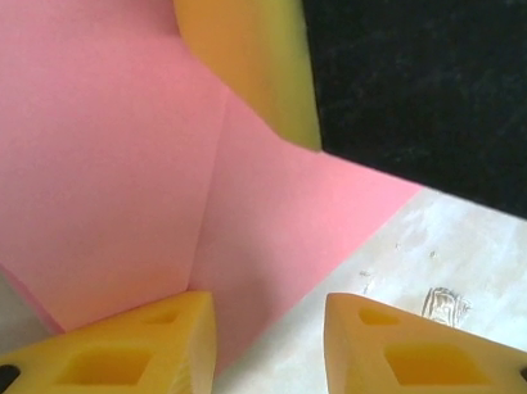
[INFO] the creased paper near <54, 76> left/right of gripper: left
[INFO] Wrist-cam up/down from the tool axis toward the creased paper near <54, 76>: up
